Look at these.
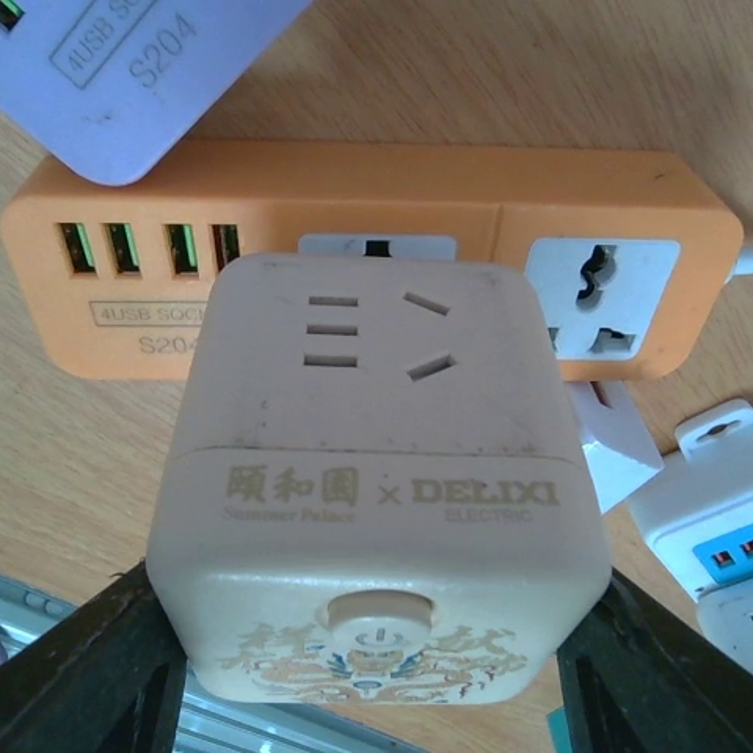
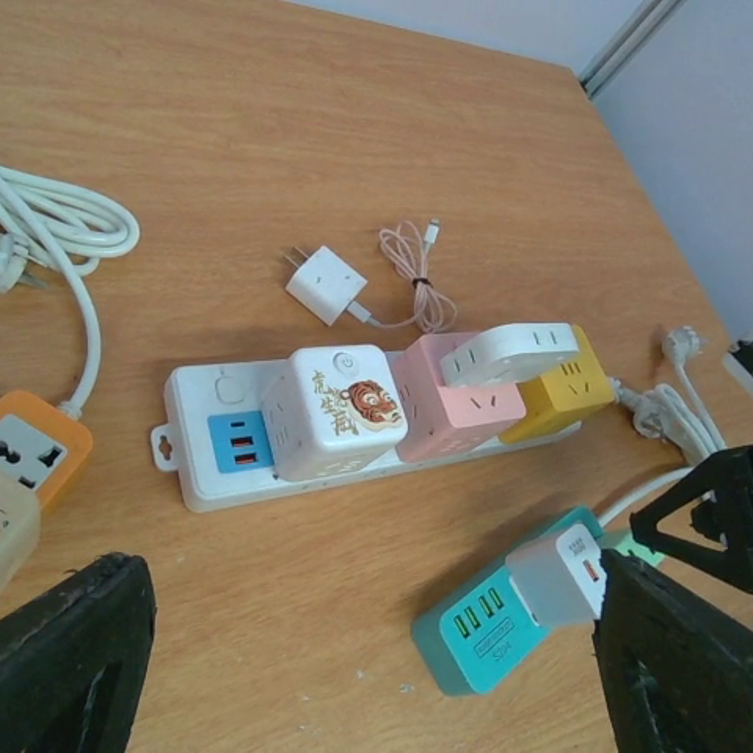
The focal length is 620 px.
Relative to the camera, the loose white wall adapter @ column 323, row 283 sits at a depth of 0.423 metres.
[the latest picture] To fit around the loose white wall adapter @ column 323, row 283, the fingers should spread 0.043 metres.
